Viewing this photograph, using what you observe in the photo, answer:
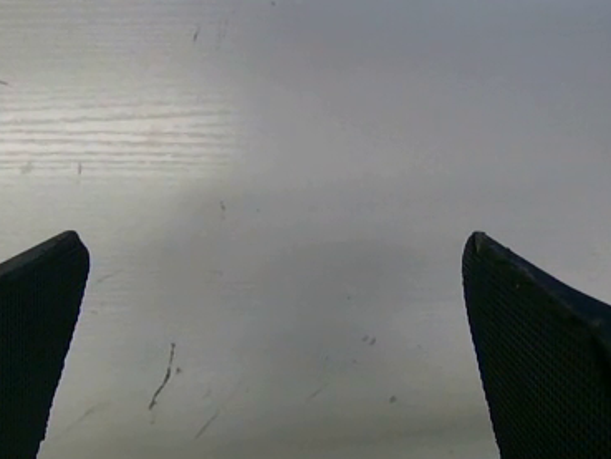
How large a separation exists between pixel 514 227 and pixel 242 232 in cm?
17.0

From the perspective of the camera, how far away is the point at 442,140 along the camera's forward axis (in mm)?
398

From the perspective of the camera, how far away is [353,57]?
15.12 inches

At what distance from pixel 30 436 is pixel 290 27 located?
303 mm

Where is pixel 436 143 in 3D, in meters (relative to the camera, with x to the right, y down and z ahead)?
(0.080, -0.053, 0.397)

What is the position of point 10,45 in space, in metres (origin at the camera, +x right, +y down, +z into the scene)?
(-0.164, -0.102, 0.350)

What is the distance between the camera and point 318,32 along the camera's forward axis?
1.245 ft

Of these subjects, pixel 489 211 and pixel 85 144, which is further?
pixel 489 211

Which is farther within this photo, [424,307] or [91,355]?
[424,307]

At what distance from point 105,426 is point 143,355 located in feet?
0.15

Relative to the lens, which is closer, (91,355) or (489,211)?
(91,355)

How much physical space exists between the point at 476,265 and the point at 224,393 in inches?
10.91

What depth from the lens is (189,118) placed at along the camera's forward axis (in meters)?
0.37

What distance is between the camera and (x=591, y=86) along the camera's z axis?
16.28 inches

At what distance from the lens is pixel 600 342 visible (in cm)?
8.6

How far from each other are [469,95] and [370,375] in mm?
181

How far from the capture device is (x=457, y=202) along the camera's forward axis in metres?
0.40

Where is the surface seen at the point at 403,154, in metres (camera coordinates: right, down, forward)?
(0.059, -0.046, 0.394)

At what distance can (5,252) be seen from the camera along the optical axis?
0.36 meters

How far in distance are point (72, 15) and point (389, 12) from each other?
18.6cm

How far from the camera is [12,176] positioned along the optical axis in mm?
355
